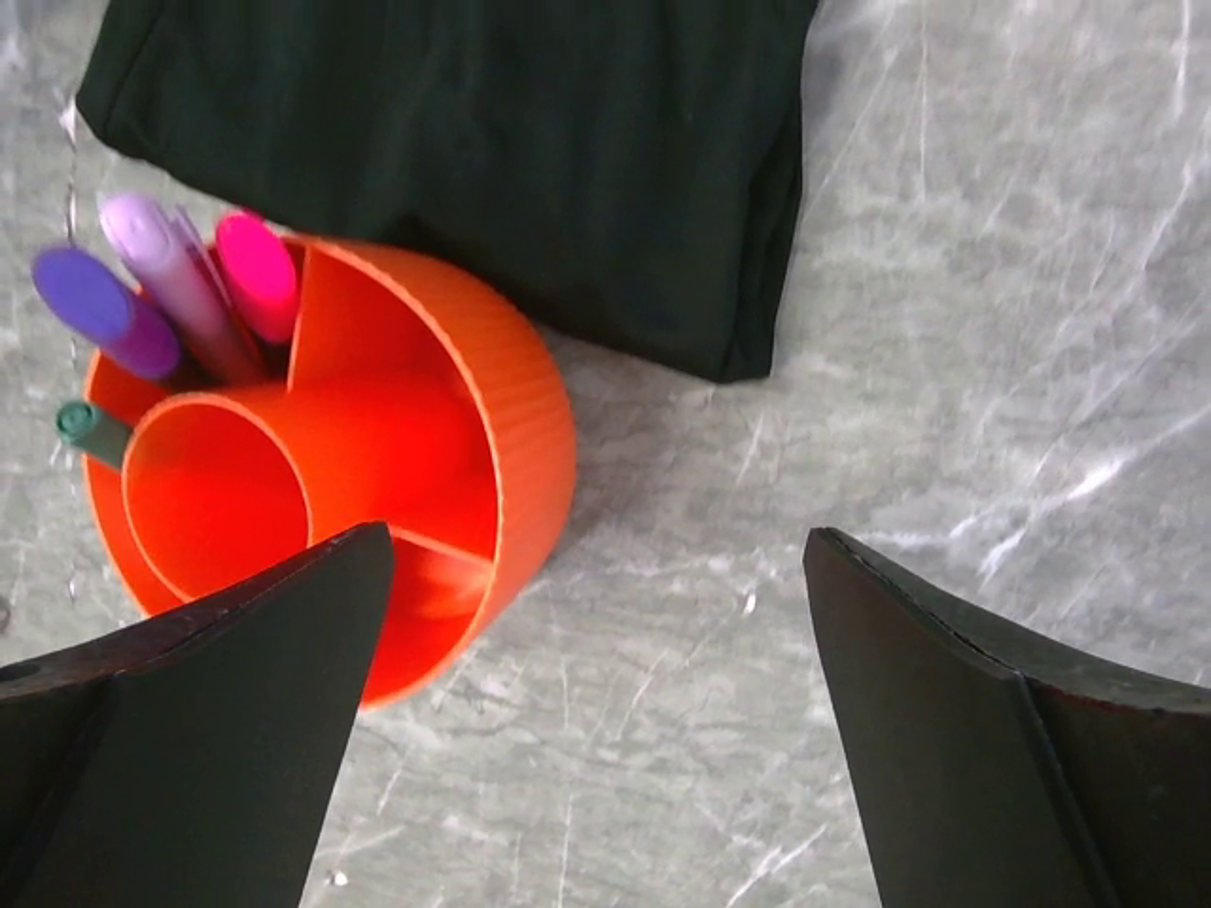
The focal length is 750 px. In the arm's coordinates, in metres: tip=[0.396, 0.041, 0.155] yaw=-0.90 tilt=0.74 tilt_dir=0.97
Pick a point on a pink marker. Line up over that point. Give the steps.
Pink marker: at (258, 269)
Going straight down, the gripper lands at: (708, 435)
Offset right in the picture ~ -0.099 m
Offset up in the picture ~ 0.057 m
Picture right, in the arm's axes = (cos(yaw), sin(yaw)) = (cos(-0.90), sin(-0.90)) = (0.622, -0.783)
Picture up, in the arm's axes = (-sin(yaw), cos(yaw)) = (0.783, 0.622)
Move = offset right * picture right + offset up * picture up = -0.099 * (0.622, -0.783) + 0.057 * (0.783, 0.622) = (-0.017, 0.113) m
Target = tip + move = (0.396, 0.041) + (-0.017, 0.113) = (0.379, 0.154) m
Distance to move = sqrt((-0.017)**2 + 0.113**2) = 0.114 m
Lined up to begin with (within 0.02 m)? 0.114 >= 0.02, so no
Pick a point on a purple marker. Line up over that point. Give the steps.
Purple marker: at (82, 292)
Going straight down, the gripper lands at: (708, 435)
Offset right in the picture ~ -0.119 m
Offset up in the picture ~ 0.051 m
Picture right, in the arm's axes = (cos(yaw), sin(yaw)) = (cos(-0.90), sin(-0.90)) = (0.622, -0.783)
Picture up, in the arm's axes = (-sin(yaw), cos(yaw)) = (0.783, 0.622)
Move = offset right * picture right + offset up * picture up = -0.119 * (0.622, -0.783) + 0.051 * (0.783, 0.622) = (-0.034, 0.125) m
Target = tip + move = (0.396, 0.041) + (-0.034, 0.125) = (0.362, 0.166) m
Distance to move = sqrt((-0.034)**2 + 0.125**2) = 0.130 m
Lined up to begin with (within 0.02 m)? 0.130 >= 0.02, so no
